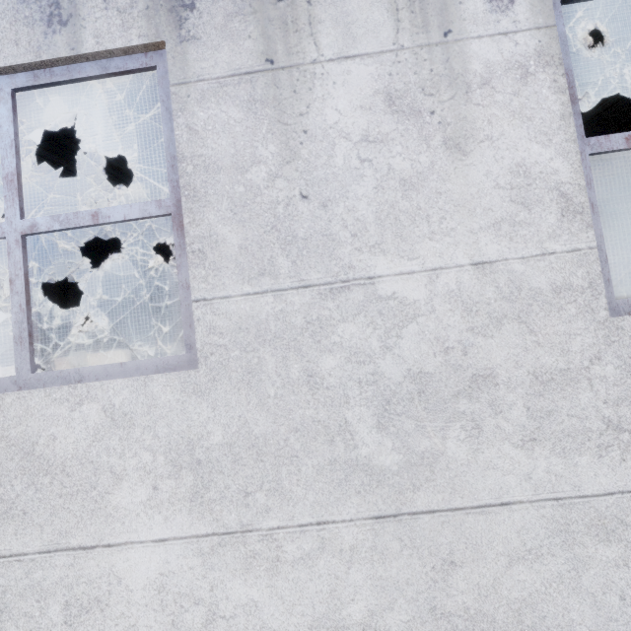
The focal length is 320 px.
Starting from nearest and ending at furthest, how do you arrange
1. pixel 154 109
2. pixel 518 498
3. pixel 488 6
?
pixel 518 498, pixel 488 6, pixel 154 109

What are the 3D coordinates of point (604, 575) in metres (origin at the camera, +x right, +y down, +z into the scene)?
(1.59, 1.42, 1.73)

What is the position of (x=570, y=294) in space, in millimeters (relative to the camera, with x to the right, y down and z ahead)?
(1470, -122, 1819)

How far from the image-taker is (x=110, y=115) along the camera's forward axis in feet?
13.5

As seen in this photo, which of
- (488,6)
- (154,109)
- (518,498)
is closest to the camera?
(518,498)

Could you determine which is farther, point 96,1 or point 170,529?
point 96,1

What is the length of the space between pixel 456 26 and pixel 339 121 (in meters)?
0.93

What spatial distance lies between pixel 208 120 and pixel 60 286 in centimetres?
994

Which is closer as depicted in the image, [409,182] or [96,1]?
[409,182]

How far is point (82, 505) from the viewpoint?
1873 mm

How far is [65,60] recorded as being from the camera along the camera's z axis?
81.4 inches

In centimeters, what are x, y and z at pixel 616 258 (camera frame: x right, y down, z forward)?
(860, -162, 901)

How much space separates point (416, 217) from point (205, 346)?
1480 millimetres

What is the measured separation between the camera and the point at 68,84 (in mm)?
2131

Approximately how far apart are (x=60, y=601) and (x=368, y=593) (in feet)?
5.89

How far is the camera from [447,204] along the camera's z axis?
74.0 inches

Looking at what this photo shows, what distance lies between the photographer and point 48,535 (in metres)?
1.87

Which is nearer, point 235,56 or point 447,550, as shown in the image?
point 447,550

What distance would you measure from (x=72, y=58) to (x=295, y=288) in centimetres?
212

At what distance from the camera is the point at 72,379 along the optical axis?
1980 millimetres

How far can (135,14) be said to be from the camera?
2.03 m

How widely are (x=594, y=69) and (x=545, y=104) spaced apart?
4277mm

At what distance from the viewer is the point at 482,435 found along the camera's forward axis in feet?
5.90
